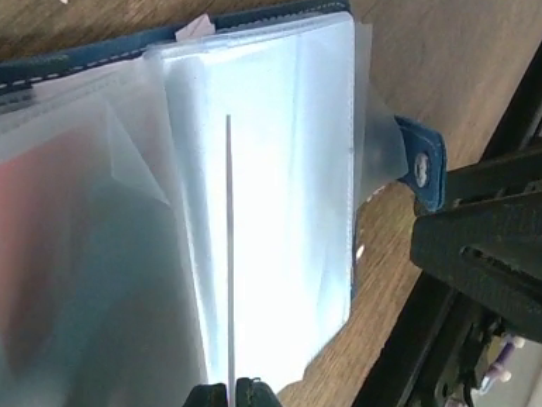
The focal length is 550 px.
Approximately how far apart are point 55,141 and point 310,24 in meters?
0.076

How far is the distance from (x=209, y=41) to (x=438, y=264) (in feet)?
0.328

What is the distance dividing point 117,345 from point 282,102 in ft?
0.221

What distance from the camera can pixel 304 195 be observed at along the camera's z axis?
149mm

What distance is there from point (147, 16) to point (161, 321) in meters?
0.063

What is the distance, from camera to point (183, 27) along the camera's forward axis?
11.6 cm

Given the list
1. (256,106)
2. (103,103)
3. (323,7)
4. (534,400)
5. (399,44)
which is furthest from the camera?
(534,400)

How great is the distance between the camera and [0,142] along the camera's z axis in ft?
0.244

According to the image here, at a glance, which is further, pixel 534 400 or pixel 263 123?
pixel 534 400

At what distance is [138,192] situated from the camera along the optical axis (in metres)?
0.102

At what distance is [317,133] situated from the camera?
0.481ft

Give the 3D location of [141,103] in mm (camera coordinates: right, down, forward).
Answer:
(-24, -19, 102)

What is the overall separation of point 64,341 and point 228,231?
4.9 centimetres

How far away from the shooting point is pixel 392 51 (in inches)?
7.86

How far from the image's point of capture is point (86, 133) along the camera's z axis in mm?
90

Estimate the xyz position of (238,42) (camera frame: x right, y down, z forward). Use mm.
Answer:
(-7, -34, 119)

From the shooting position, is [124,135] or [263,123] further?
[263,123]

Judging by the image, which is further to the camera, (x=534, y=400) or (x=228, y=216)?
(x=534, y=400)

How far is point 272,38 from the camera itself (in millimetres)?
126

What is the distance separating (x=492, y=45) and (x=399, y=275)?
129 millimetres

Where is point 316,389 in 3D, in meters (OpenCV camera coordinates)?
(0.017, 0.069, 0.206)

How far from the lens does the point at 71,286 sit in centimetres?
8.8

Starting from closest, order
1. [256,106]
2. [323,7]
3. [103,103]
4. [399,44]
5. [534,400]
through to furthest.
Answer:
[103,103]
[256,106]
[323,7]
[399,44]
[534,400]
